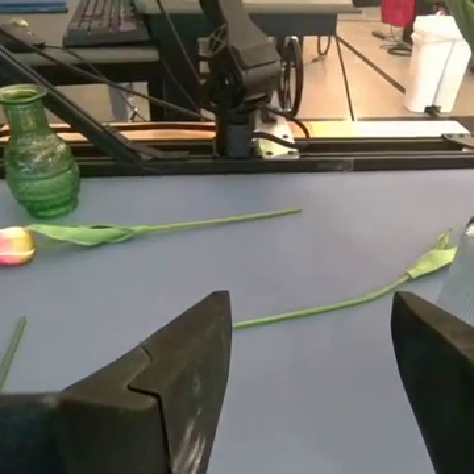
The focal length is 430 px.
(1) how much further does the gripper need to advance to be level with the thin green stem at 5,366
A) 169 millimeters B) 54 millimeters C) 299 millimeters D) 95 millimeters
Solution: A
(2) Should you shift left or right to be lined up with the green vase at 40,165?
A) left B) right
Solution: A
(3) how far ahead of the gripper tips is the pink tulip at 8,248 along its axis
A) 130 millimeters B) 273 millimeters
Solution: B
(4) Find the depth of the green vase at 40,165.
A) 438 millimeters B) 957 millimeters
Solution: A
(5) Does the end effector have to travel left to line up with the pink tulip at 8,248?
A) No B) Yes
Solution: B
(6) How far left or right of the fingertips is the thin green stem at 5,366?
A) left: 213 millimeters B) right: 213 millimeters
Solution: A
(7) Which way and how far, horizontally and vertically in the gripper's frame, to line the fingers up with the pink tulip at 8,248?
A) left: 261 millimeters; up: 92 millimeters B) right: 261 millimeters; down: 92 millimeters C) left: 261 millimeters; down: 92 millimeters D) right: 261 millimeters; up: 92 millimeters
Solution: C
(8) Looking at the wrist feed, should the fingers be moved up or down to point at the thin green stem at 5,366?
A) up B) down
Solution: B
